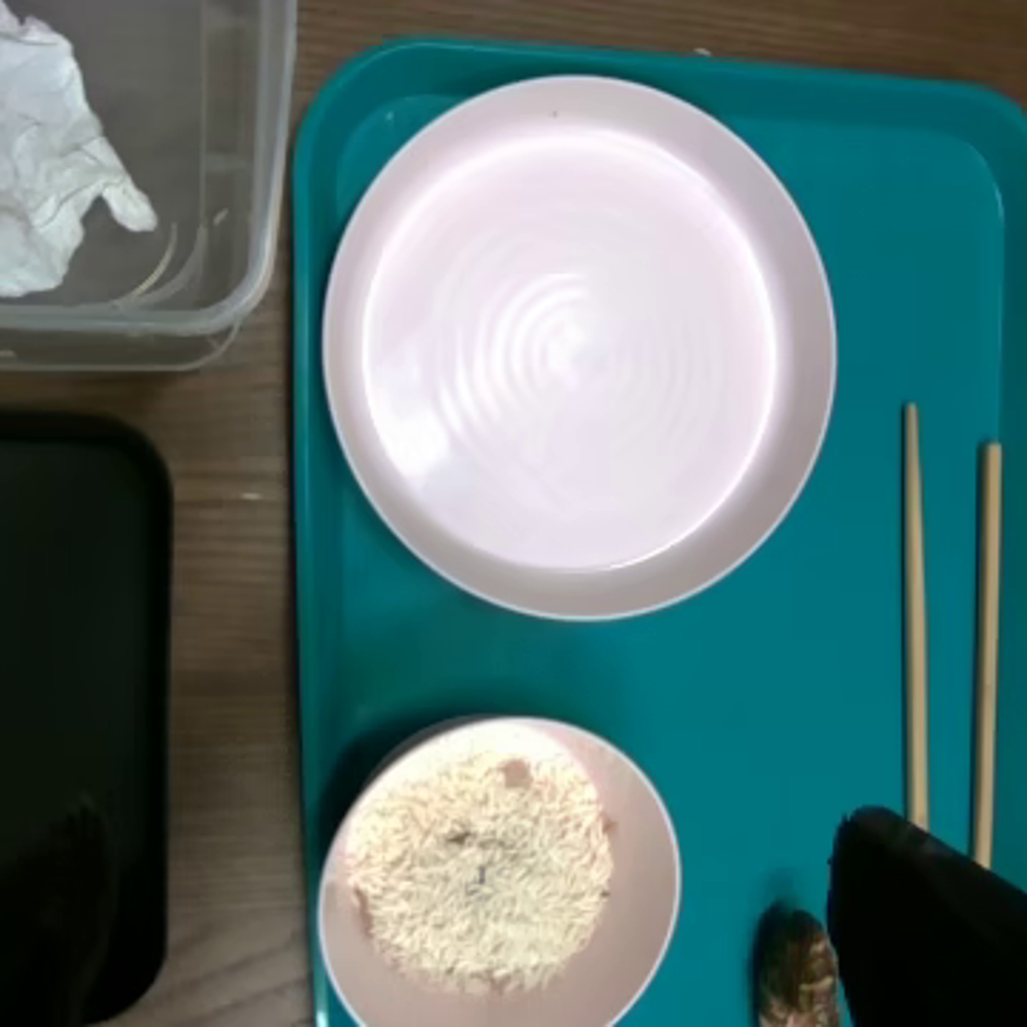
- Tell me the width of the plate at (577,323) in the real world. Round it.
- 19 centimetres
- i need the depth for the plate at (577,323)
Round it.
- 33 centimetres
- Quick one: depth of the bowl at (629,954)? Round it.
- 32 centimetres
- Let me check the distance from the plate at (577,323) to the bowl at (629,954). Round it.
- 22 centimetres
